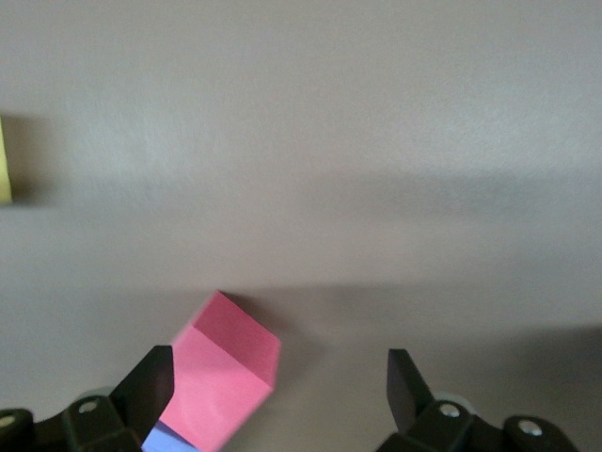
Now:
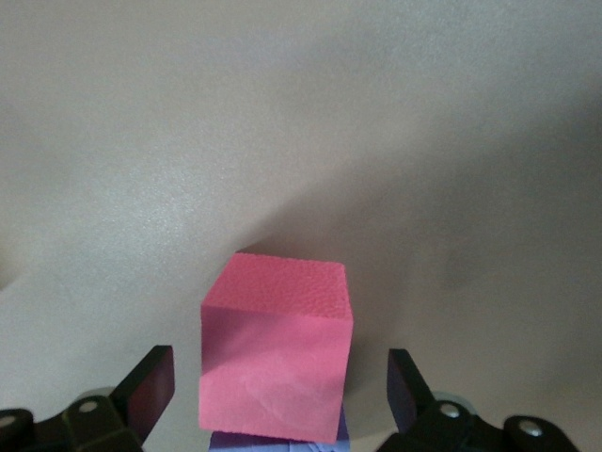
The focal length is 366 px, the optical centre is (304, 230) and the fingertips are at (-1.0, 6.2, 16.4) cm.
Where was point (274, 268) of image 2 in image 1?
[239, 319]
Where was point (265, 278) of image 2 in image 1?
[231, 324]
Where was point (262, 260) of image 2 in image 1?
[234, 308]
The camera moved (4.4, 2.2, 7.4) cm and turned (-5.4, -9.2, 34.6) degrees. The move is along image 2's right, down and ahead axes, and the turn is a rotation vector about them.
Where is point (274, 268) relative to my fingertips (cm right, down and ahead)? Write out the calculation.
In image 1: (239, 319)
Lens distortion: small
Without the rotation = (239, 319) rotated by (5.4, 9.2, -34.6) degrees = (346, 288)
Parallax in x = 346 - 274 = 72 px
Pixels from centre = 346 - 304 = 42 px
Depth = (focal length · move right - pixels from centre · move ahead) / parallax = (366 · 4.4 - 42 · 7.4) / 72 = (1610.4 - 310.8) / 72 = 1299.6 / 72 = 18.0 cm
Right of the camera = (x - centre x) · depth / focal length = (274 - 304) · 18.0 / 366 = -1.5 cm
Down from the camera = (y - centre y) · depth / focal length = (268 - 230) · 18.0 / 366 = 1.9 cm
Offset = (right, down, depth) - fingertips = (-1.5, 1.9, 18.0) - (-1.0, 6.2, 16.4) = (-0.5, -4.3, 1.6) cm
Would the fingertips close on that exact spot? no
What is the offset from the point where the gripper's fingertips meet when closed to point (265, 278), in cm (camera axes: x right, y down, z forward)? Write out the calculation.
In image 1: (231, 324)
Lens distortion: small
Without the rotation = (231, 324) rotated by (5.4, 9.2, -34.6) degrees = (342, 296)
Parallax in x = 342 - 265 = 77 px
Pixels from centre = 342 - 304 = 38 px
Depth = (focal length · move right - pixels from centre · move ahead) / parallax = (366 · 4.4 - 38 · 7.4) / 77 = (1610.4 - 281.2) / 77 = 1329.2 / 77 = 17.3 cm
Right of the camera = (x - centre x) · depth / focal length = (265 - 304) · 17.3 / 366 = -1.8 cm
Down from the camera = (y - centre y) · depth / focal length = (278 - 230) · 17.3 / 366 = 2.3 cm
Offset = (right, down, depth) - fingertips = (-1.8, 2.3, 17.3) - (-1.0, 6.2, 16.4) = (-0.8, -3.9, 0.9) cm
Would the fingertips close on that exact spot? no
